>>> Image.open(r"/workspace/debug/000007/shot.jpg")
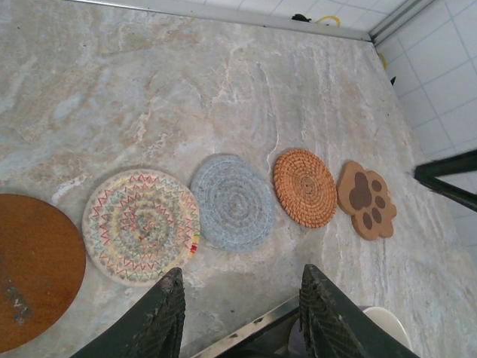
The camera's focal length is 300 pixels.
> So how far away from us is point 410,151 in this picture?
563mm or so.
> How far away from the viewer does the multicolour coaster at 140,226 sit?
Estimated at 266mm.
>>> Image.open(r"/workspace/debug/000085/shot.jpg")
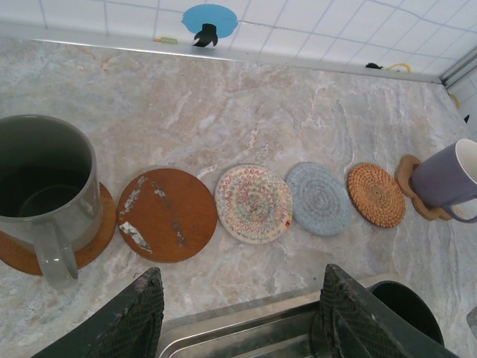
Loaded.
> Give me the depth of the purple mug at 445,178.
I'd estimate 434mm.
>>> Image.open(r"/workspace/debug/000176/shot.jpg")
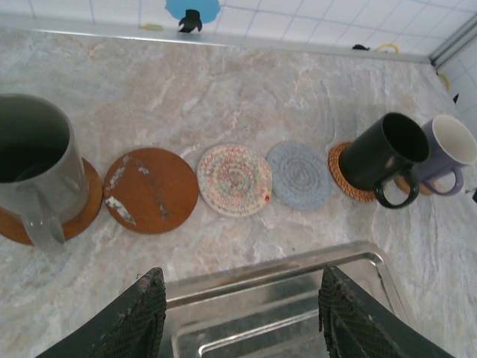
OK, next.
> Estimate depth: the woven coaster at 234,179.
Around 396mm.
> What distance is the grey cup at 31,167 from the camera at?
The camera is 309mm from the grey cup at 31,167.
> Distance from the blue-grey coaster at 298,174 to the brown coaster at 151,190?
~209mm
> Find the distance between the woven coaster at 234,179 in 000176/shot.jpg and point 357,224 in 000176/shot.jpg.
About 197mm apart.
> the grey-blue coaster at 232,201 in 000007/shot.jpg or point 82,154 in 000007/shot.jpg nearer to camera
That would be point 82,154 in 000007/shot.jpg.
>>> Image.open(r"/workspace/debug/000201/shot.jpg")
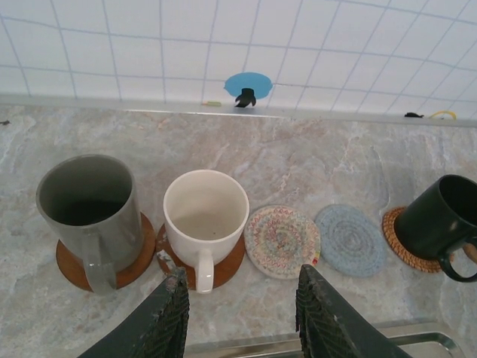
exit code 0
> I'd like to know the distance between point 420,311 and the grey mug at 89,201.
Looks like 422mm.
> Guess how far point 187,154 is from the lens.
It's about 465mm away.
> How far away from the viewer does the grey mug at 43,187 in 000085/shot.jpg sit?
It's 286mm away.
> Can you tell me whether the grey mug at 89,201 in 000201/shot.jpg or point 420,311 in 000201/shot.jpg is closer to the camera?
I'd say the grey mug at 89,201 in 000201/shot.jpg.
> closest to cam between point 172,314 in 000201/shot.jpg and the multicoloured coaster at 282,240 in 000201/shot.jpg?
point 172,314 in 000201/shot.jpg
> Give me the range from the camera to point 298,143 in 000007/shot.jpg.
Roughly 413mm.
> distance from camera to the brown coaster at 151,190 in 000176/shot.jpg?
I'd say 350mm.
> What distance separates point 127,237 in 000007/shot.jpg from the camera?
It's 257mm away.
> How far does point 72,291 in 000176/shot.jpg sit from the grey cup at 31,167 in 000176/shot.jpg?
136mm
